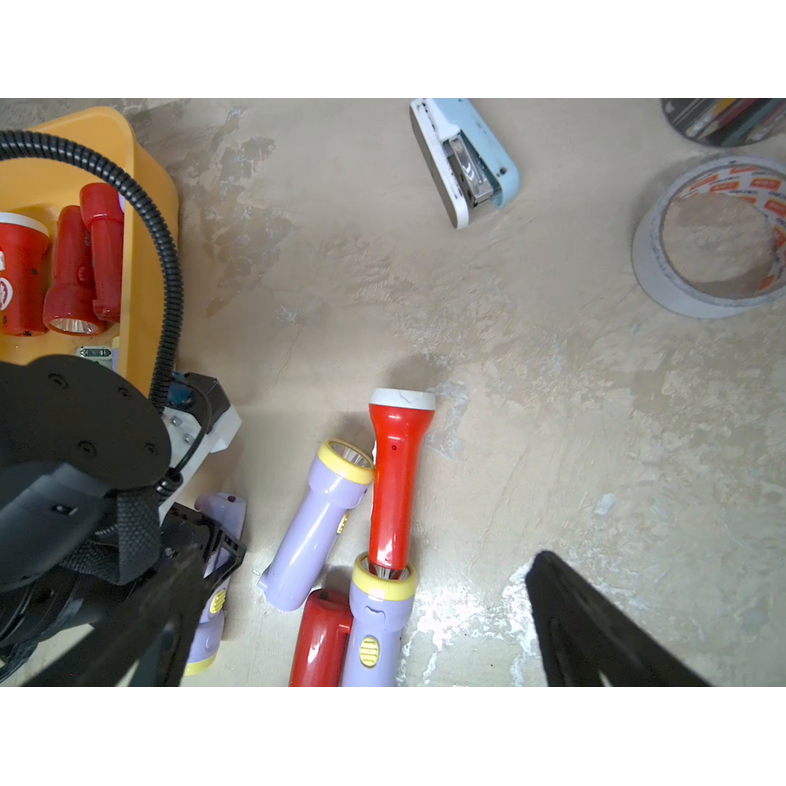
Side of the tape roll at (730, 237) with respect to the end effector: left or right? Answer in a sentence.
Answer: In this image, the tape roll at (730, 237) sits on the gripper's right.
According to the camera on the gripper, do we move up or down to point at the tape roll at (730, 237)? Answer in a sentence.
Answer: For the fingers to point right at the tape roll at (730, 237), the wrist-cam view says move up.
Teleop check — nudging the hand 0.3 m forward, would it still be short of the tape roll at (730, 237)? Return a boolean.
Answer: false
